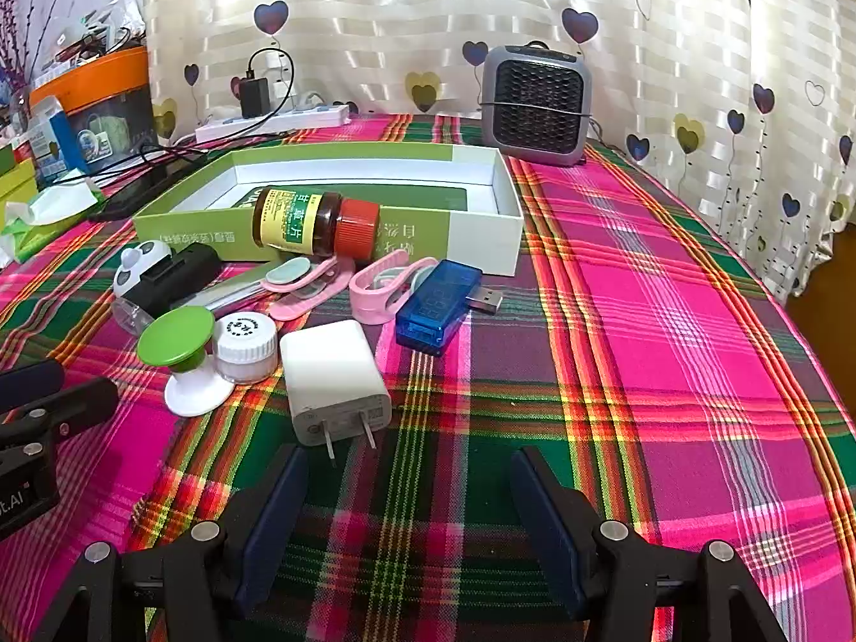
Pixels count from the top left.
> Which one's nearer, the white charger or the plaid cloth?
The white charger
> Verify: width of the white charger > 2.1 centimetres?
Yes
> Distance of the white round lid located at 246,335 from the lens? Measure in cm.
14.5 centimetres
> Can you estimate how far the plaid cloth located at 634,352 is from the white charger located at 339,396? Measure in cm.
13.6 centimetres
